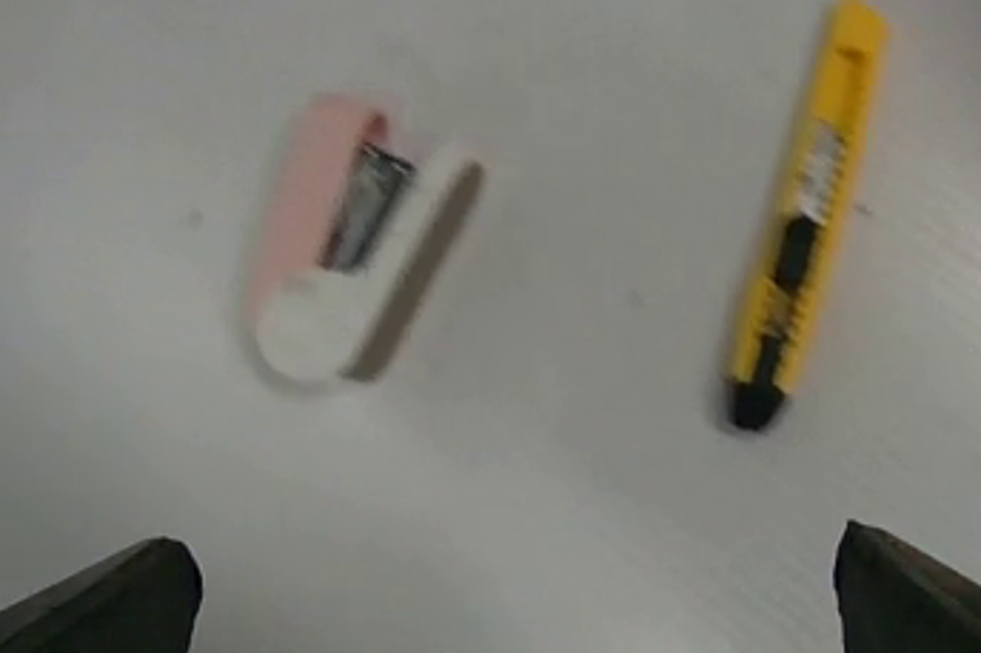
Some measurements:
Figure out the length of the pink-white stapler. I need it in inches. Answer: 2.2 in
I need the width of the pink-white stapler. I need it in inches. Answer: 1.6 in
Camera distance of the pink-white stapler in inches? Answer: 10.0 in
